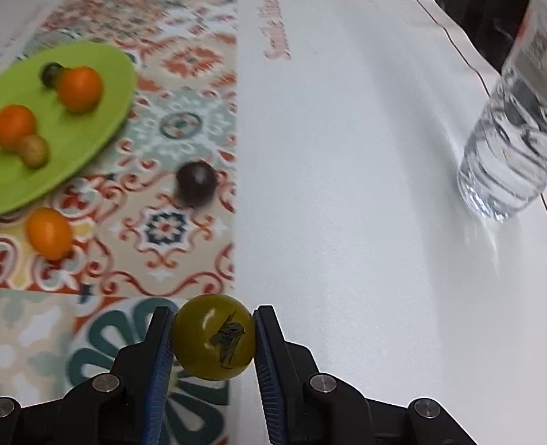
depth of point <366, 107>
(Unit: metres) 0.277 m
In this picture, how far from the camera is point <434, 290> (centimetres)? 19.9 cm
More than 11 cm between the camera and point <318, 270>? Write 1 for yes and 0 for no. 1
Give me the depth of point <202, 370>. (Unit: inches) 4.2 in
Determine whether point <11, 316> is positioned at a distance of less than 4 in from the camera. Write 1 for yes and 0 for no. 0
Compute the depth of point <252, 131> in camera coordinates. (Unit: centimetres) 25.8 cm
